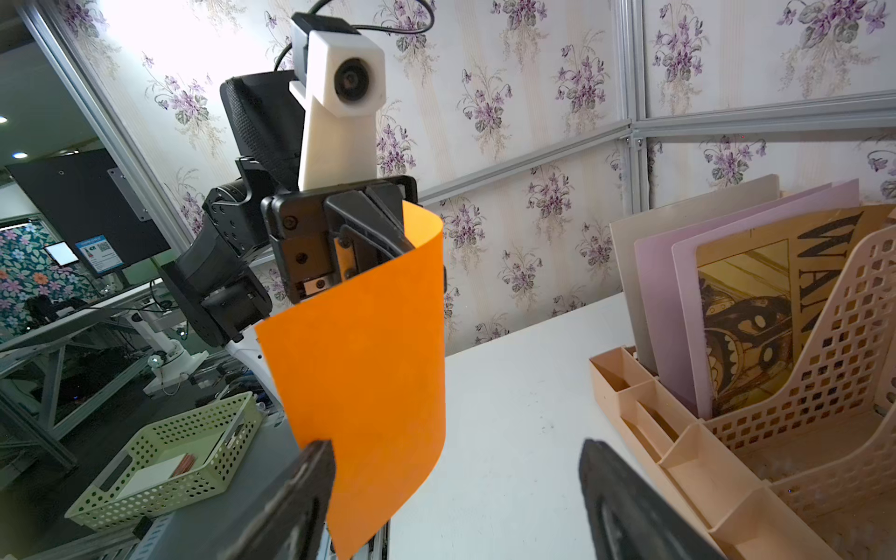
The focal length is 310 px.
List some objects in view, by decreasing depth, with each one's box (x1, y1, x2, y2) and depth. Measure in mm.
light green plastic basket: [65, 392, 263, 531]; 813 mm
light purple folder: [635, 185, 830, 413]; 435 mm
brown magazine: [696, 205, 896, 417]; 388 mm
light purple folder: [672, 179, 860, 419]; 373 mm

